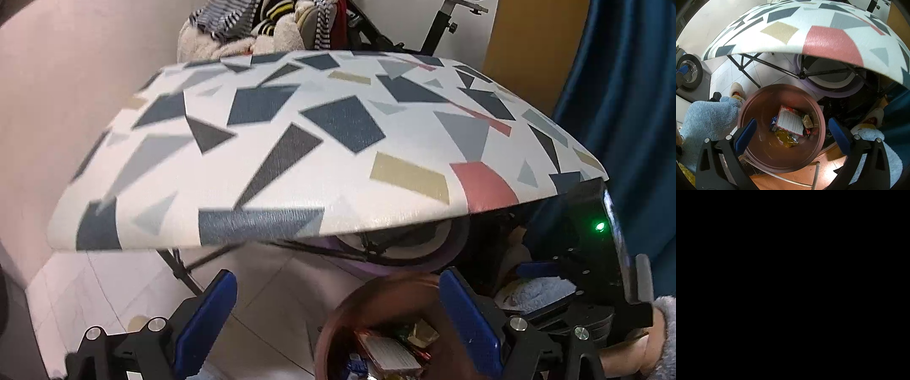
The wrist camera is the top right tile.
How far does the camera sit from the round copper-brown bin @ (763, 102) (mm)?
314 millimeters
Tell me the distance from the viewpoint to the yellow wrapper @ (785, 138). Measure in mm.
370 millimeters
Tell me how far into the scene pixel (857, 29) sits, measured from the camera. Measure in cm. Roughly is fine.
11 centimeters
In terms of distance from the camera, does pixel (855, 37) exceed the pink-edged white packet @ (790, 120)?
No
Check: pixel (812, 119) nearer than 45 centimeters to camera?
Yes
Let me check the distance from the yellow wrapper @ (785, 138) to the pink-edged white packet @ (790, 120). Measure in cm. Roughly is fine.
9 centimeters
